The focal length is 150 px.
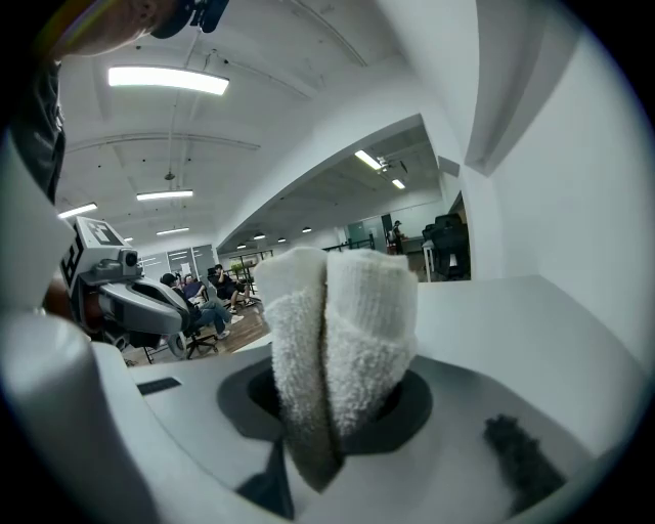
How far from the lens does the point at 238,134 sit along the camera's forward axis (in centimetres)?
211.2

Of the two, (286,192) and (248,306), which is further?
(248,306)

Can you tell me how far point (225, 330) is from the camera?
7.605 ft

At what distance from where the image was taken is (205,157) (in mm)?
2493

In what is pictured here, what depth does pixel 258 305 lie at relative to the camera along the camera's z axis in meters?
3.522

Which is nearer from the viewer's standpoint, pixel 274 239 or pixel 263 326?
pixel 263 326

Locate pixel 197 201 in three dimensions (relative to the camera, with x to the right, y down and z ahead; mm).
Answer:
(-4800, -2291, 4283)

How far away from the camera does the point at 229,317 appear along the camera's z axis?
2.011 meters

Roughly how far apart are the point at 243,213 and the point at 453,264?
14.989ft

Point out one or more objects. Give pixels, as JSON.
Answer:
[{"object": "cloth", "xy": [339, 338]}]

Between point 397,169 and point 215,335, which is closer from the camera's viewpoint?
point 215,335

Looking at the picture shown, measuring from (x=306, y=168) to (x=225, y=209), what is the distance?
4163 millimetres

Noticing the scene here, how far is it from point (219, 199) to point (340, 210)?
4.573 m

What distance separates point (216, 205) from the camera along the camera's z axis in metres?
5.092

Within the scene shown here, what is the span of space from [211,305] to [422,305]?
247.2 cm

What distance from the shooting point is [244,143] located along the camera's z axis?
232.9 centimetres

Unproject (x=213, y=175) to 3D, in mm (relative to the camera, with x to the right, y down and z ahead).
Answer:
(-3246, -2478, 3311)

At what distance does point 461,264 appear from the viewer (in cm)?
165.0
